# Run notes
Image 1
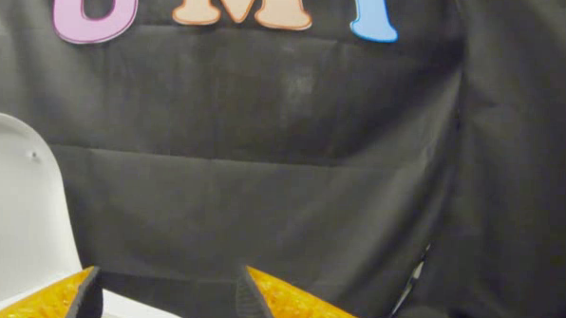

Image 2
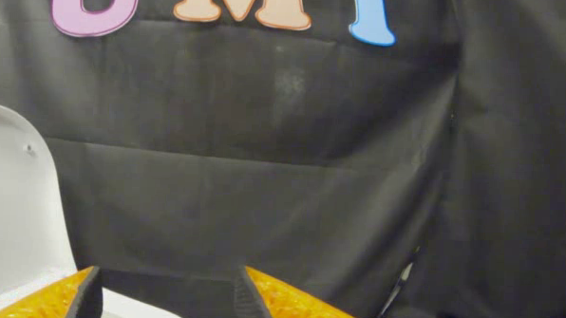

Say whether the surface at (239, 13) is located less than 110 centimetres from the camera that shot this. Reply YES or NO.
YES

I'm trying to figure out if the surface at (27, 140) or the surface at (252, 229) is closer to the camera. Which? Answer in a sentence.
It's the surface at (27, 140).

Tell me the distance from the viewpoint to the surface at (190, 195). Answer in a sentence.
That's 72.2 centimetres.

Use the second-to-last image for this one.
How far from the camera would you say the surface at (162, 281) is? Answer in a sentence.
I'd estimate 73.9 centimetres.

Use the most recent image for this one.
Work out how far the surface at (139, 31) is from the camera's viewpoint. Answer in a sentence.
I'd say 63.8 centimetres.

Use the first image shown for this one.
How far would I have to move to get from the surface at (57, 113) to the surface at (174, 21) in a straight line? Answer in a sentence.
I'd say 41.1 centimetres.

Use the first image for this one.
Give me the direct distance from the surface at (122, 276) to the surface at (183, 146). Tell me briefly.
roughly 45.2 centimetres

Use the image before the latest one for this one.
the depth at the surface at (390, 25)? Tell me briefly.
About 78.3 centimetres from the camera.

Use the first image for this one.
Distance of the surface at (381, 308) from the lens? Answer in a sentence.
Its depth is about 89.4 centimetres.

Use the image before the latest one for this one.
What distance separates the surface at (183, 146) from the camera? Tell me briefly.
Estimated at 71.2 centimetres.

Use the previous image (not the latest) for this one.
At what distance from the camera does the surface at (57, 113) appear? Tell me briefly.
63.3 centimetres.

